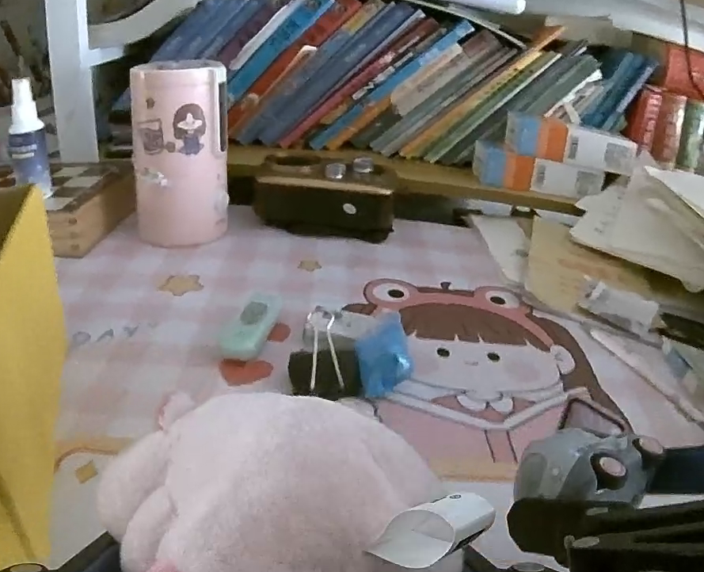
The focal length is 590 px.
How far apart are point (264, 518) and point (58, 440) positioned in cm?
25.5

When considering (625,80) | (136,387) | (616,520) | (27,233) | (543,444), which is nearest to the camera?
(616,520)

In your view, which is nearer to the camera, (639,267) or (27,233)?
(27,233)

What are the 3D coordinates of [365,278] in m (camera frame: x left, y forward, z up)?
(-0.011, 0.500, 0.006)

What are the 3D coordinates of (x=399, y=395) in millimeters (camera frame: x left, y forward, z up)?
(-30, 363, -68)

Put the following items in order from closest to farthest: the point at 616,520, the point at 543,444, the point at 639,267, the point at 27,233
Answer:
the point at 616,520 → the point at 543,444 → the point at 27,233 → the point at 639,267

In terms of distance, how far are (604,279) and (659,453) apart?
36.7 centimetres

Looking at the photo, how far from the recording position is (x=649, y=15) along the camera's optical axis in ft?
2.297

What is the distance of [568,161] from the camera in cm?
62.8

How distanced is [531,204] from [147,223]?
15.89 inches

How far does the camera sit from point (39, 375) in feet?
0.914

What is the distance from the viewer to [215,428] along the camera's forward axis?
0.382 feet

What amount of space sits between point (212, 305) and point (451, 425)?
0.202 meters

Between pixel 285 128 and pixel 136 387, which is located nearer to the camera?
pixel 136 387

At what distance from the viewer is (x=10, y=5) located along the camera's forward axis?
777 mm

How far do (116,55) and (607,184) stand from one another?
0.595m

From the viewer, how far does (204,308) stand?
0.433 meters

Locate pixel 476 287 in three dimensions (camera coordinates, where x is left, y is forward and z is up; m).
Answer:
(-0.107, 0.506, 0.001)

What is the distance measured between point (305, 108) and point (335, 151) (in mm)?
62

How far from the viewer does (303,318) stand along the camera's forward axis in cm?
43.4

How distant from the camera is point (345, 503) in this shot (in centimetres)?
10.2

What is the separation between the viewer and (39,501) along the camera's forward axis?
22.6 cm

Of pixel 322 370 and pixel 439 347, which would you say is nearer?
pixel 322 370
